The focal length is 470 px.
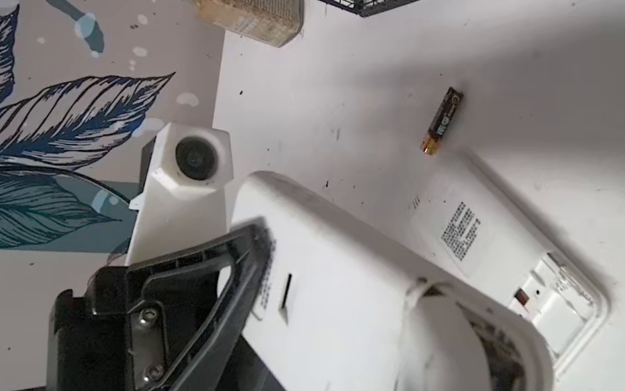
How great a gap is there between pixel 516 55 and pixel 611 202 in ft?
0.324

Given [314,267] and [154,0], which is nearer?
[314,267]

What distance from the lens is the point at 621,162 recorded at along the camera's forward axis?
19.5 centimetres

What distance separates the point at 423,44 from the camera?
0.319m

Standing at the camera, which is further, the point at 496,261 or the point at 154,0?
the point at 154,0

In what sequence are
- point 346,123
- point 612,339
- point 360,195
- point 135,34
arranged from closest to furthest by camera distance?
point 612,339, point 360,195, point 346,123, point 135,34

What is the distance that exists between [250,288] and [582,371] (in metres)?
0.161

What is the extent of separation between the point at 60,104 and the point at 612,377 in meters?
0.628

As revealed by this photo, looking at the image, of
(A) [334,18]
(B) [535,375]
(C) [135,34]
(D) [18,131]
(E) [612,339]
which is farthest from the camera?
(C) [135,34]

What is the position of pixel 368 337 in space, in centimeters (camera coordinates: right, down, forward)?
(1.5, 3.3, 11.8)

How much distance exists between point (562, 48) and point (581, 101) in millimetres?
31

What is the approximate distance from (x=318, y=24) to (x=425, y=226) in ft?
0.794

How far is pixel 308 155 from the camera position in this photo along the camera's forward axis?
0.436m

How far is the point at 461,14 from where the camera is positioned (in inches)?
11.44

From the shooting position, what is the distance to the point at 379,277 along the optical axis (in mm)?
116

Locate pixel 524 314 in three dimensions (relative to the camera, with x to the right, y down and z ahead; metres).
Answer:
(0.107, 0.056, 0.219)

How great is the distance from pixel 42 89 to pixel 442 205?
522 millimetres

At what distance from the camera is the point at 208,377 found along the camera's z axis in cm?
18.1

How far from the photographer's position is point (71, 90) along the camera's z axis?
62.7cm

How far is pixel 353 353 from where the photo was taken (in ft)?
0.400

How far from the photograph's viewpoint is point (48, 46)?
613mm

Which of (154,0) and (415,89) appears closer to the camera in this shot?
(415,89)

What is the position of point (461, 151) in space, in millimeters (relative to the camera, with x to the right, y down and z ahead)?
(94, -26, 280)
